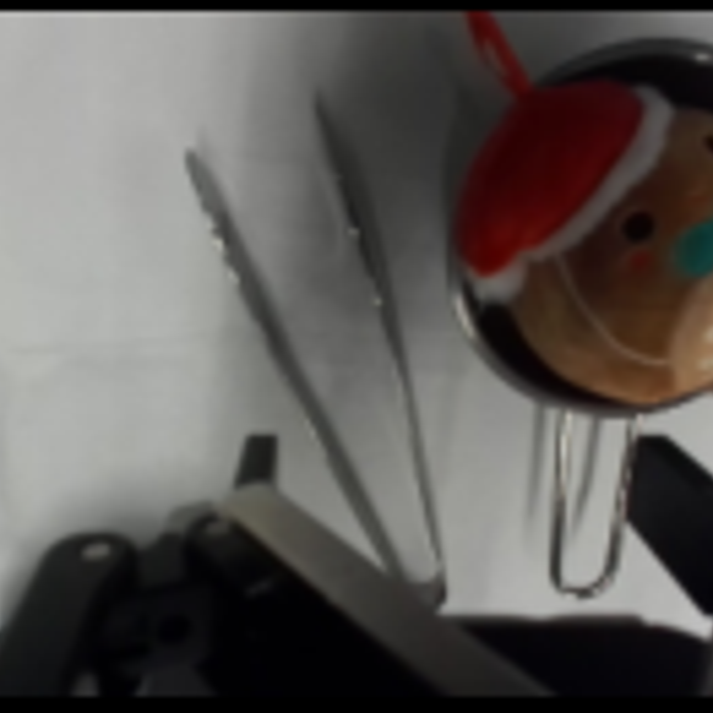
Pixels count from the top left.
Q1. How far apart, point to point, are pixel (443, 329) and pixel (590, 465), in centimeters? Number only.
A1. 9.8

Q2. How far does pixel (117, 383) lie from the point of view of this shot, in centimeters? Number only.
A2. 29.2

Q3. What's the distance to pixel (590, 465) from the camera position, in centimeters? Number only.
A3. 31.4

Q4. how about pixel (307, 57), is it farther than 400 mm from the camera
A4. nope

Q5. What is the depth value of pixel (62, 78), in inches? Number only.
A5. 10.2

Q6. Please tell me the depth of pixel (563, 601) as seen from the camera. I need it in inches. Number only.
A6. 13.2

